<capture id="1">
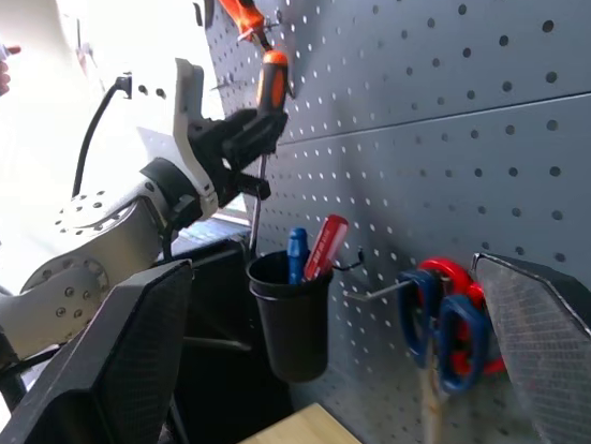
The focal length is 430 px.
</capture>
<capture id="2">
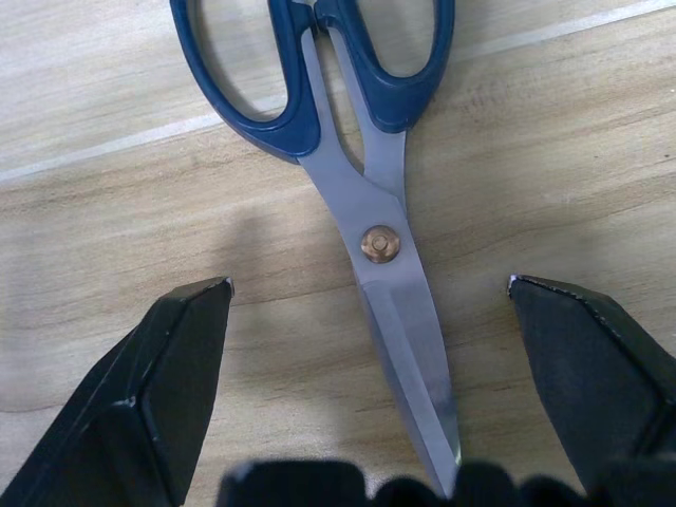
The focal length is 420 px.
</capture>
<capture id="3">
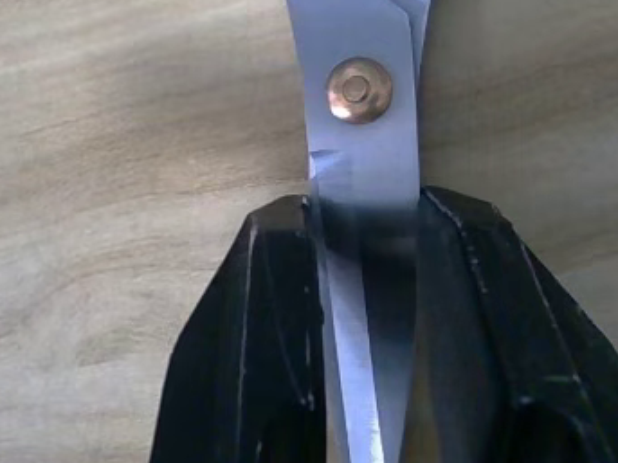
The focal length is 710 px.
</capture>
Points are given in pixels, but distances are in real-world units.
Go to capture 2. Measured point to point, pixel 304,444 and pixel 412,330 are 4.4 cm apart.
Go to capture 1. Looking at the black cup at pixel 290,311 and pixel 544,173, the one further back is the black cup at pixel 290,311.
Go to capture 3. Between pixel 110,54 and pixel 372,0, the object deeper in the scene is pixel 110,54.
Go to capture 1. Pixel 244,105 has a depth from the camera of 56.3 cm.
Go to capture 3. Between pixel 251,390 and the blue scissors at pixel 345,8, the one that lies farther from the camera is the blue scissors at pixel 345,8.
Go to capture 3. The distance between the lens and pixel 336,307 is 10.5 cm.
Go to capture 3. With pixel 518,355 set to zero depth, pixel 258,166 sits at 5.1 cm.
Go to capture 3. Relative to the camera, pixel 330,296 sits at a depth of 10.5 cm.
